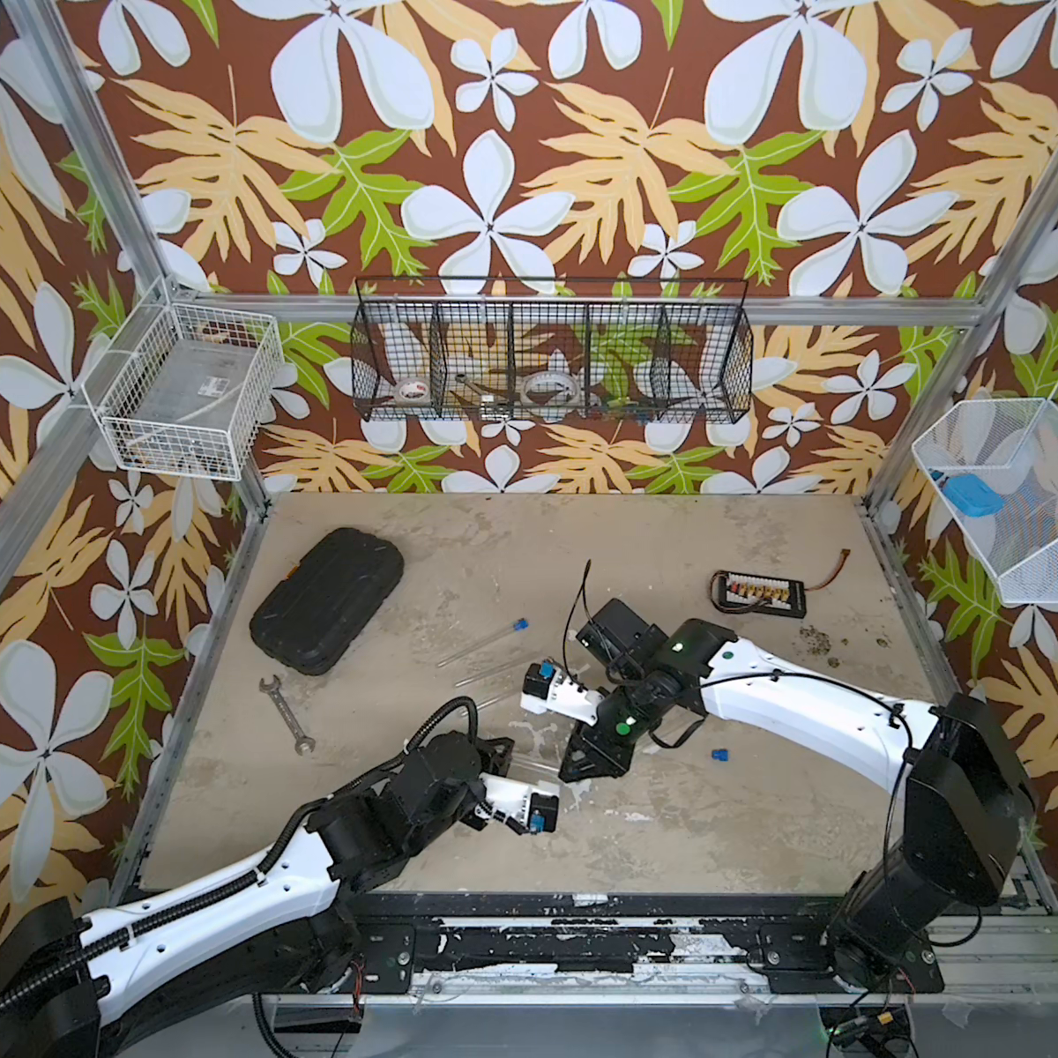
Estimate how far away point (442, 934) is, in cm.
77.7
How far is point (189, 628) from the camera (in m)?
1.04
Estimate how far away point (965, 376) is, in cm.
102.3
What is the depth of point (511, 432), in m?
1.16
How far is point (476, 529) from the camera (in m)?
1.19
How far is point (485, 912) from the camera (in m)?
0.81
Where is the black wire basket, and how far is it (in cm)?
(616, 351), 99.8 cm
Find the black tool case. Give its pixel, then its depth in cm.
(328, 600), 100.5 cm
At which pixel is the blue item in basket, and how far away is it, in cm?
(975, 498), 86.8 cm
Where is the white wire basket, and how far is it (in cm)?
(188, 391), 87.3 cm
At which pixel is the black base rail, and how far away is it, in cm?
(731, 944), 76.8 cm
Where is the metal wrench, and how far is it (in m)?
(304, 745), 0.924 m
